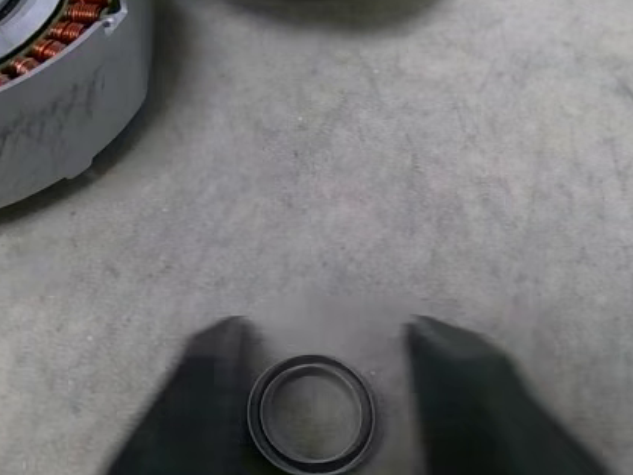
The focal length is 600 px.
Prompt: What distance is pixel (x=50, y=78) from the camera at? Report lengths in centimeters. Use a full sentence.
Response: The range from the camera to pixel (x=50, y=78) is 10.0 centimeters.

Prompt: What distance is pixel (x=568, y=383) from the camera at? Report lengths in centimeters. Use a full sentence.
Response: The range from the camera to pixel (x=568, y=383) is 10.8 centimeters.

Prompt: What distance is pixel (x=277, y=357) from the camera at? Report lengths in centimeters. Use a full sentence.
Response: The range from the camera to pixel (x=277, y=357) is 10.3 centimeters.

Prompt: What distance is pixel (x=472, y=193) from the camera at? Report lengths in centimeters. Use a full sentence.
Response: The range from the camera to pixel (x=472, y=193) is 12.9 centimeters.

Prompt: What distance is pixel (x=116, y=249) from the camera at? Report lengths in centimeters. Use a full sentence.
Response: The range from the camera to pixel (x=116, y=249) is 11.1 centimeters.

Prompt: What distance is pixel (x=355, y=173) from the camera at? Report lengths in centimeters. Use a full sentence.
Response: The range from the camera to pixel (x=355, y=173) is 12.8 centimeters.

